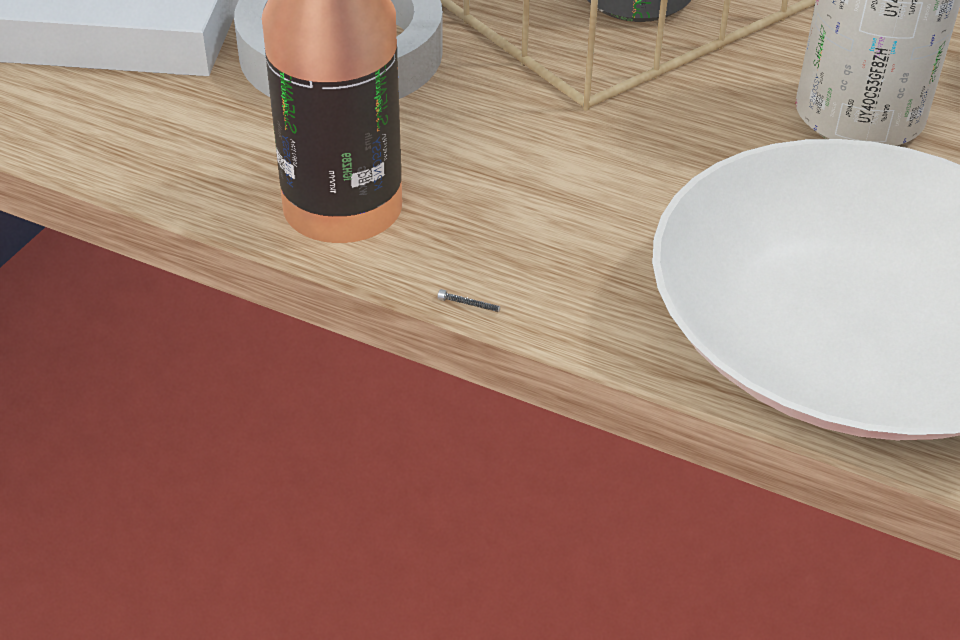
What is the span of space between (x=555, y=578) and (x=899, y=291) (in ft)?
2.541

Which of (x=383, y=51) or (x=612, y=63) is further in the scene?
(x=612, y=63)

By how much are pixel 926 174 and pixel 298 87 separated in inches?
10.57

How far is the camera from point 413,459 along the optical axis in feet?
4.628

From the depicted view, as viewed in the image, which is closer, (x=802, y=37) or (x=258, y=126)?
(x=258, y=126)

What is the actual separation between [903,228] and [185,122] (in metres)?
0.336

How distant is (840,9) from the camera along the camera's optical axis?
0.616 m

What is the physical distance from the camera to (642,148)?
660mm

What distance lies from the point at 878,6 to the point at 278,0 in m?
0.259

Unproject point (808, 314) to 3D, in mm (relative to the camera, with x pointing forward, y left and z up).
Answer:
(573, -135, 2)

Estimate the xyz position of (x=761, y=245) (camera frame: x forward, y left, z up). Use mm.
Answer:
(595, -120, 32)

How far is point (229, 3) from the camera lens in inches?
28.55

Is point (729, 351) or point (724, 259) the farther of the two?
point (724, 259)

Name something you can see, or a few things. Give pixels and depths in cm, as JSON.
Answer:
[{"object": "bolt", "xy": [468, 301], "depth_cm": 57.8}]

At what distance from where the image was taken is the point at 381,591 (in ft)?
4.248

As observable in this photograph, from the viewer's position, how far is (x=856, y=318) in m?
0.572

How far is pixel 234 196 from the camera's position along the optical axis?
63.0 cm

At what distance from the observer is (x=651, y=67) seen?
2.326 ft
